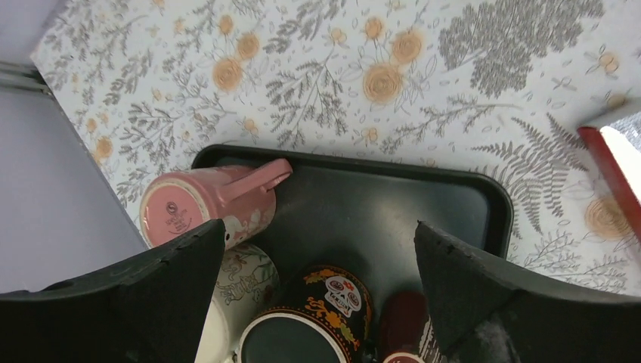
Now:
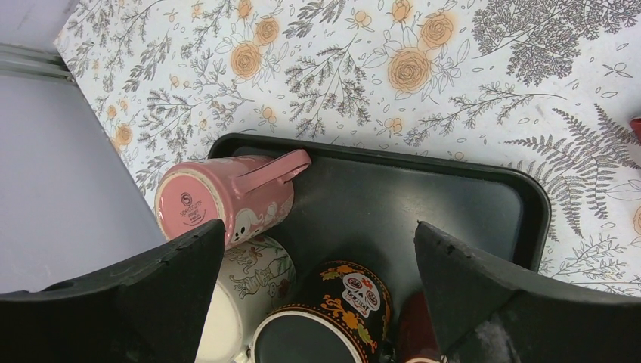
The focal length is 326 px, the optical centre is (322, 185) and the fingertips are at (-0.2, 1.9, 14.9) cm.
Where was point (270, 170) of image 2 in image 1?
[253, 179]
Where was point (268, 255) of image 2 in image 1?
[252, 263]
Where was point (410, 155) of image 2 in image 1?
[386, 162]
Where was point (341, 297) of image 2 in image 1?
[324, 299]
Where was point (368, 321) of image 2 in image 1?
[350, 321]
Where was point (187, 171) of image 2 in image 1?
[173, 181]
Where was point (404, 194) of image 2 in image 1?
[381, 199]
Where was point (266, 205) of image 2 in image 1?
[250, 212]
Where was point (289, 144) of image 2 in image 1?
[270, 154]
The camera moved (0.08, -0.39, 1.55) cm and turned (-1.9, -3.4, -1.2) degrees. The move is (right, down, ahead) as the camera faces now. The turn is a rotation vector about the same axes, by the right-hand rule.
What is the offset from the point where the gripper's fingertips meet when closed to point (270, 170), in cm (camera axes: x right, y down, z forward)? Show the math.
Match in image 1: (253, 179)
Lens distortion: small
With the camera's turn undone = (253, 179) rotated by (1.9, 3.4, 1.2) degrees = (273, 167)
Parallax in x = 273 - 270 = 3 px, too small to triangulate
Depth ≈ 29.8 cm
Right of the camera = (x - centre x) * depth / focal length = (270 - 322) * 29.8 / 326 = -4.8 cm
Down from the camera = (y - centre y) * depth / focal length = (170 - 185) * 29.8 / 326 = -1.4 cm
Offset = (right, down, depth) - fingertips = (-4.8, -1.4, 29.8) - (-0.2, 1.9, 14.9) = (-4.6, -3.3, 14.9) cm
Between the fingers? no
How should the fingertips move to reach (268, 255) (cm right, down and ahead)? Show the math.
Match in image 1: (252, 263)
Lens distortion: small
With the camera's turn undone = (252, 263) rotated by (1.9, 3.4, 1.2) degrees = (271, 250)
Parallax in y = 250 - 255 = -5 px, too small to triangulate
Depth ≈ 34.7 cm
Right of the camera ≈ -5.7 cm
Down from the camera ≈ 7.6 cm
Offset = (right, down, depth) - fingertips = (-5.7, 7.6, 34.7) - (-0.2, 1.9, 14.9) = (-5.5, 5.7, 19.8) cm
Between the fingers? no
